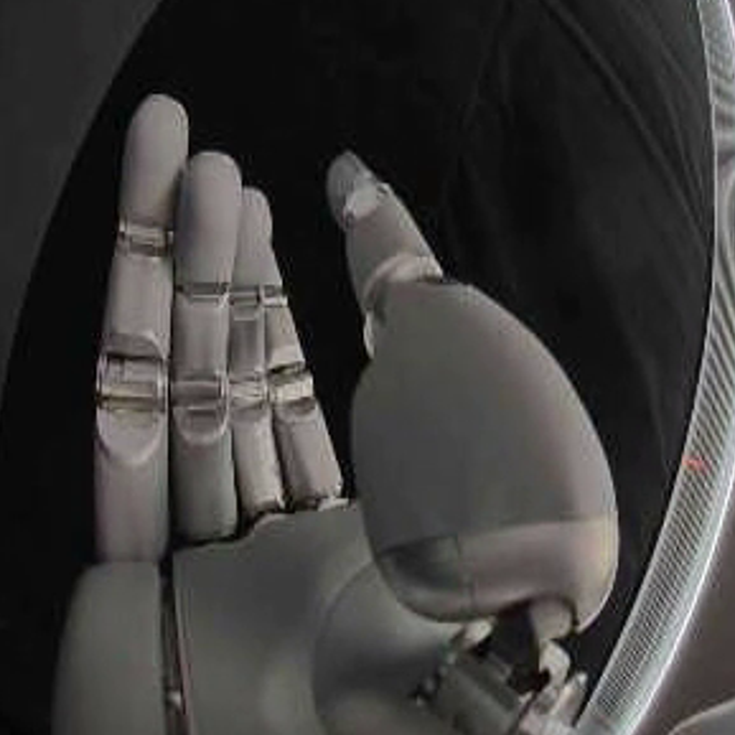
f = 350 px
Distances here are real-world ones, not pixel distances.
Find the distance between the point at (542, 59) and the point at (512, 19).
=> Just about 11.9 centimeters.
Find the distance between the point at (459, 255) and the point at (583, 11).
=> Just about 89.4 centimeters.
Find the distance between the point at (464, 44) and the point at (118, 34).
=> Just about 69.5 centimeters.
